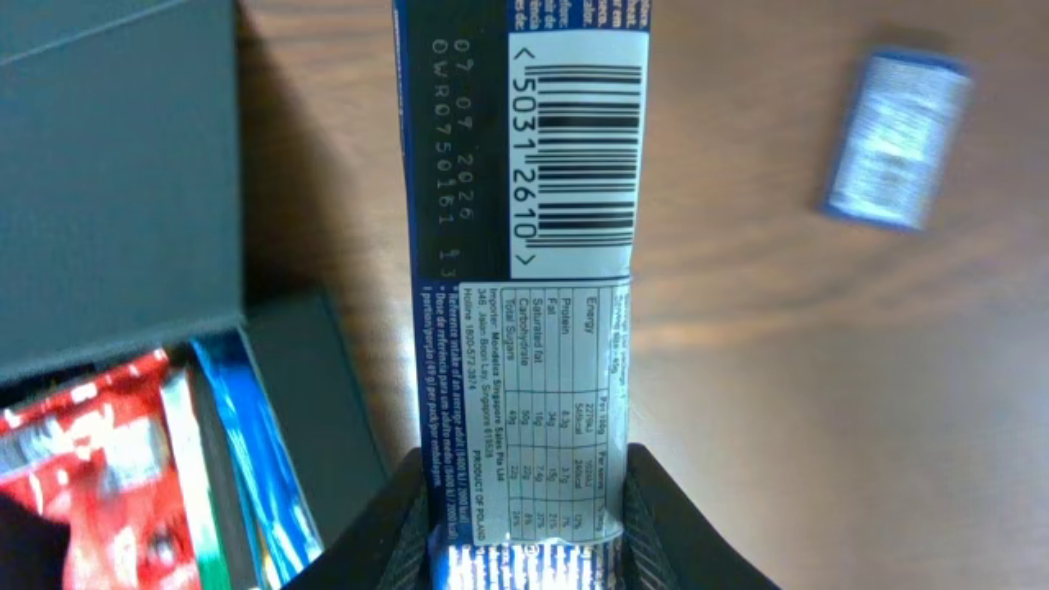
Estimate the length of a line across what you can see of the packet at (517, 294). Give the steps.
True span ~ 3.0 cm
Opposite edges: (413, 294), (628, 294)
Apparent span = 628 - 413 = 215 px
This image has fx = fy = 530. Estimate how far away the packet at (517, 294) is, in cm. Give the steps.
Distance from the camera = focal length * true span / apparent span = 530 * 3.0 / 215 = 7.4 cm
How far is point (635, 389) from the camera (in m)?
0.301
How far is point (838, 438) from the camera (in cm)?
29.5
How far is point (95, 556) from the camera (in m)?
0.278
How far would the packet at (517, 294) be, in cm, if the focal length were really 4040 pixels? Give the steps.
Distance from the camera = focal length * true span / apparent span = 4040 * 3.0 / 215 = 56.4 cm
